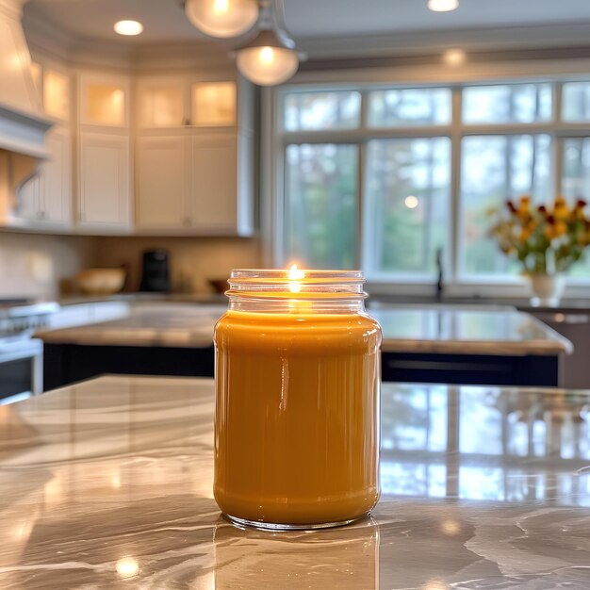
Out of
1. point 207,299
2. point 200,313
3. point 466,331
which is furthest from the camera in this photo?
point 207,299

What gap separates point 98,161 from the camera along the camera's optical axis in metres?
5.19

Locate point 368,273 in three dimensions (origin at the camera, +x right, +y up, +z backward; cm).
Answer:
(54, 15, -546)

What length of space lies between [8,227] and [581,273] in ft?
12.2

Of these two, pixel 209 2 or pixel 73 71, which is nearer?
pixel 209 2

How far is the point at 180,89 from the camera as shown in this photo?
17.4ft

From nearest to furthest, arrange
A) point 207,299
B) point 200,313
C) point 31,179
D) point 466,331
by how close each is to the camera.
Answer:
point 466,331 < point 200,313 < point 31,179 < point 207,299

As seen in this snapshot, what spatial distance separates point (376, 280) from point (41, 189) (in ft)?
7.75

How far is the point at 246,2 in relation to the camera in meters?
2.23

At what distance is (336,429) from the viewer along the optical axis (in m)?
0.58

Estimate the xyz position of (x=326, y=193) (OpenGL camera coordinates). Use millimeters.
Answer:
(234, 750, -5555)

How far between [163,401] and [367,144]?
4499mm

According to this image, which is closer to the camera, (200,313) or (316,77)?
(200,313)

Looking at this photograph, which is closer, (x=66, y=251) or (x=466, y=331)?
(x=466, y=331)

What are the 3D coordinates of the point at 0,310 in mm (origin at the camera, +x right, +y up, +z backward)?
(-1366, -72, -3482)

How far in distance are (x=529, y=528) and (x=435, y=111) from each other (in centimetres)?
499

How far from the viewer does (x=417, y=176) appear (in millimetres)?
5402

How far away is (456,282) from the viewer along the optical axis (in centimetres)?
527

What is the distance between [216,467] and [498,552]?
0.74 ft

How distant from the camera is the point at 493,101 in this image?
520 centimetres

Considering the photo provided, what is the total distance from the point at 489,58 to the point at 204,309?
3.08 meters

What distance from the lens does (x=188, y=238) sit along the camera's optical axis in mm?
5684

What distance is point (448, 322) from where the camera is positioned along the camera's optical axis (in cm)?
244
